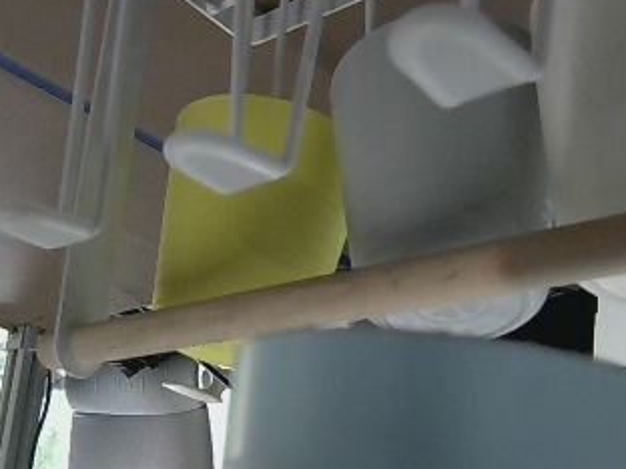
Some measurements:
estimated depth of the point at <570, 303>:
61.3 cm
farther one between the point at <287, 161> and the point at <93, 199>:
the point at <93, 199>
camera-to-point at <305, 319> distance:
24.7 cm
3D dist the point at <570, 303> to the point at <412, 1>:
28.7 cm
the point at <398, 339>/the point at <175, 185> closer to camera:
the point at <398, 339>
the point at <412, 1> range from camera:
40.1 cm
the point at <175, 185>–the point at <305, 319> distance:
11.1 cm
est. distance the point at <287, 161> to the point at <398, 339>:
10.4 cm
